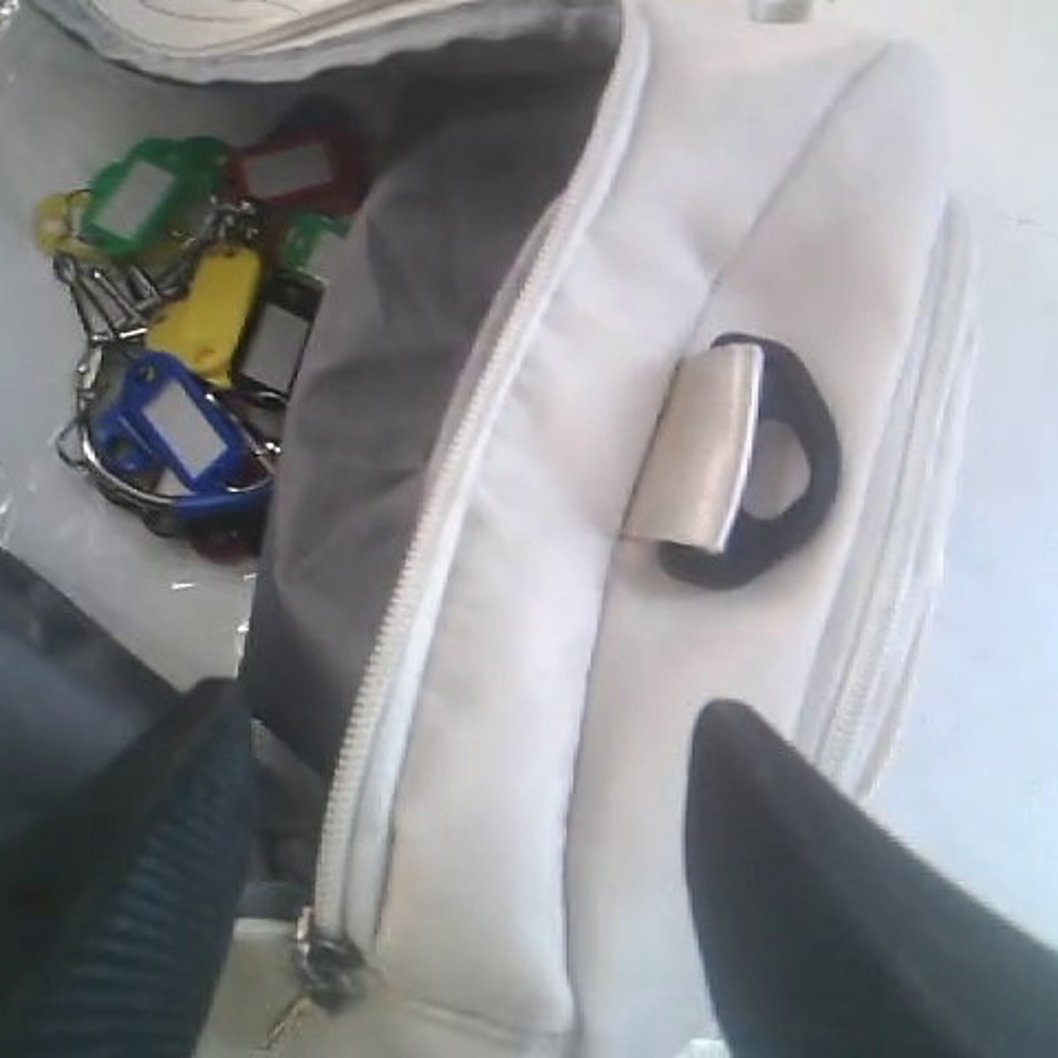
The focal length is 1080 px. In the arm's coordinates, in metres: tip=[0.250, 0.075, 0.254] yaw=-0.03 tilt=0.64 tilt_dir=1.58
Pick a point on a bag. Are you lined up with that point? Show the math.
Bag: at (622, 430)
Going straight down, the gripper lands at: (471, 782)
Gap right in the picture ≈ 0.028 m
Gap up in the picture ≈ 0.065 m
Picture right, in the arm's axes = (cos(yaw), sin(yaw)) = (cos(-0.03), sin(-0.03)) = (1.000, -0.030)
Picture up, in the arm's axes = (-sin(yaw), cos(yaw)) = (0.030, 1.000)
Move = gap right × picture right + gap up × picture up = 0.028 × (1.000, -0.030) + 0.065 × (0.030, 1.000) = (0.030, 0.064) m
New position = tip + move = (0.250, 0.075) + (0.030, 0.064) = (0.280, 0.139) m
Distance to move = √(0.030² + 0.064²) = 0.071 m
Lined up (within 0.02 m)? 0.071 ≥ 0.02, so no
